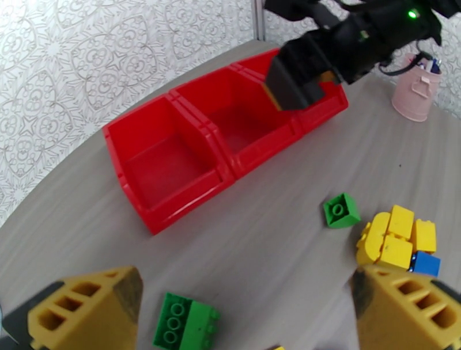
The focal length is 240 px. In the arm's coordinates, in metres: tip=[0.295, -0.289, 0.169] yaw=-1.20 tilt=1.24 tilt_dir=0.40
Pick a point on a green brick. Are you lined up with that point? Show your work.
Green brick: pixel (185, 323)
Spot straight below the gripper: (256, 324)
Gap right in the picture ~ -0.069 m
Gap up in the picture ~ -0.002 m
Picture right, in the arm's axes = (cos(yaw), sin(yaw)) = (cos(-1.20), sin(-1.20)) = (0.362, -0.932)
Picture up, in the arm's axes = (-sin(yaw), cos(yaw)) = (0.932, 0.362)
Move = gap right * picture right + gap up * picture up = -0.069 * (0.362, -0.932) + (-0.002) * (0.932, 0.362) = (-0.027, 0.064) m
New position = tip + move = (0.295, -0.289) + (-0.027, 0.064) = (0.268, -0.225) m
Length of the move = sqrt((-0.027)**2 + 0.064**2) = 0.069 m
Lined up (within 0.02 m)? 0.069 >= 0.02, so no
